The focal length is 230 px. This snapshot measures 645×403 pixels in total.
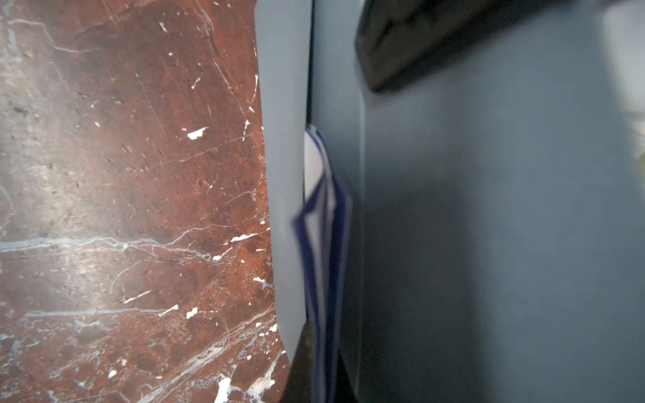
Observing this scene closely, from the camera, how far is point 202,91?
14.5cm

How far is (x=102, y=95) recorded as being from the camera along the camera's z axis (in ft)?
0.412

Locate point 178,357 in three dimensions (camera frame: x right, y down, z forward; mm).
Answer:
(-100, 105, 165)

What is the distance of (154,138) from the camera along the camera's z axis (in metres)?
0.138

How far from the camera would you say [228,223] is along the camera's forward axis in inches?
6.51

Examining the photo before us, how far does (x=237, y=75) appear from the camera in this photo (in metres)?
0.153

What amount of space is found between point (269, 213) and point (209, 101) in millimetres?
82

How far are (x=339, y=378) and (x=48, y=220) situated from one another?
16.9 cm

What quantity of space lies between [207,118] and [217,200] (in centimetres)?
5.1

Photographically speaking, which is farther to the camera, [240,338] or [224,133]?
[240,338]

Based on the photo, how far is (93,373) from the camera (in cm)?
14.4

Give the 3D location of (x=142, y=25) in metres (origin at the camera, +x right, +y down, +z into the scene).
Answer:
(-0.098, -0.094, 0.128)

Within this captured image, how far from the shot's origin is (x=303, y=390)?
0.061 m

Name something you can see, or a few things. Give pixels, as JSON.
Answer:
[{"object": "letter paper", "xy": [325, 226]}]

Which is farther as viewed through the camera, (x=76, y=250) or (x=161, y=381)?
(x=161, y=381)

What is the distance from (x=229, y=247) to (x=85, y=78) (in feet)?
0.396

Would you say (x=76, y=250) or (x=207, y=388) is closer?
(x=76, y=250)

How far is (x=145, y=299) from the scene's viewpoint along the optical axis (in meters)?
0.150
